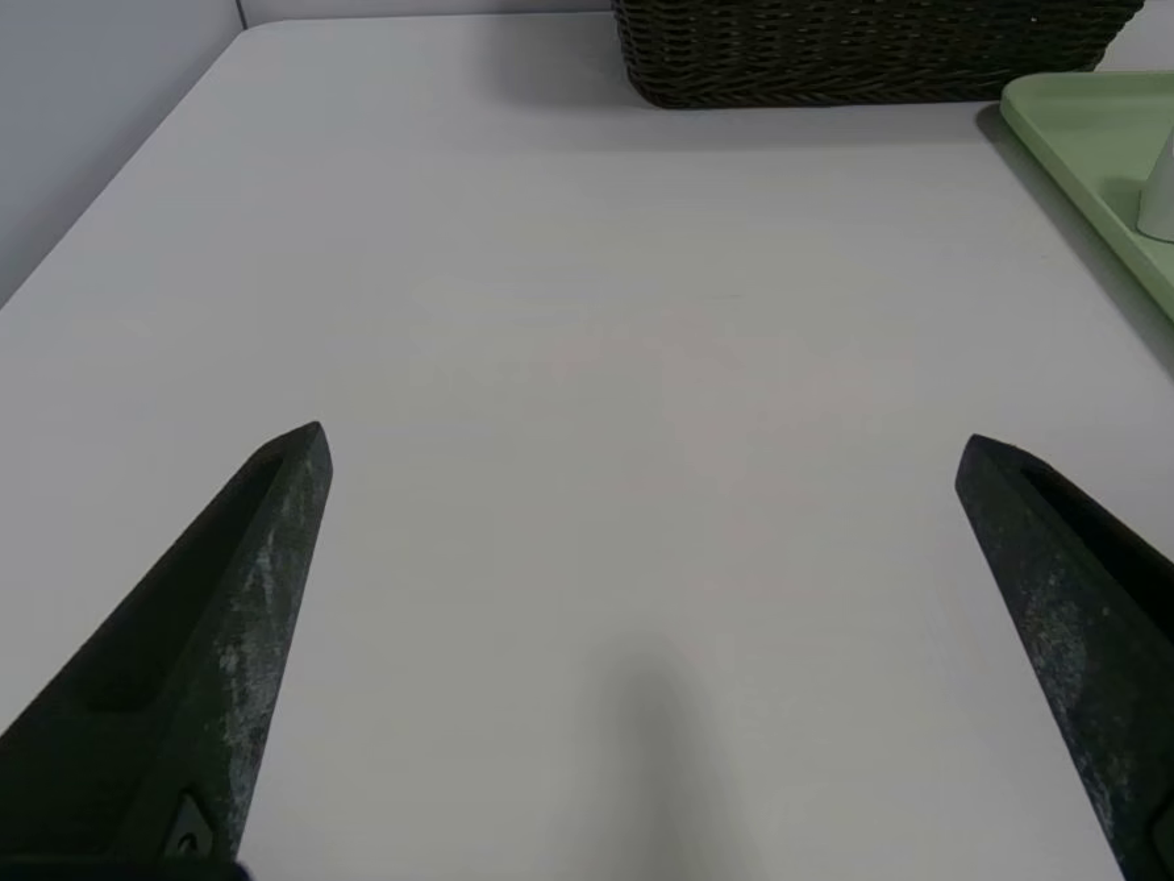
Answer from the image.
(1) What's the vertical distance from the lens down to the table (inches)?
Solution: 6.8
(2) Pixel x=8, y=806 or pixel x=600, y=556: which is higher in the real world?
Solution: pixel x=8, y=806
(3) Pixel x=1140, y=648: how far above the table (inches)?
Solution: 4.0
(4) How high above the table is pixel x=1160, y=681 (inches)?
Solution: 4.0
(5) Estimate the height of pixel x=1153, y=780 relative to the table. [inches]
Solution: 3.7
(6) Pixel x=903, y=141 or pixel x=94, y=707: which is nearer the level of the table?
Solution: pixel x=903, y=141
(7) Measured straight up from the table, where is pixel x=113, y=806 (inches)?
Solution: 4.4
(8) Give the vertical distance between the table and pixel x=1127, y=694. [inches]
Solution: 3.8
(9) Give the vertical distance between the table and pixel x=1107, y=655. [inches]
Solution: 3.8
